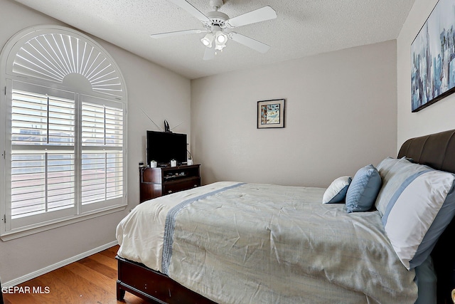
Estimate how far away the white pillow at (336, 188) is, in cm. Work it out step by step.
Edges: (322, 203), (351, 177)
True size ≈ 31.6 cm
Size in the image = √((351 - 322)² + (203 - 177)²) = 39 px
Focal length ≈ 220 px
Distance from the camera = focal length · true size / size in the image = 220 · 31.6 / 39 = 178.3 cm
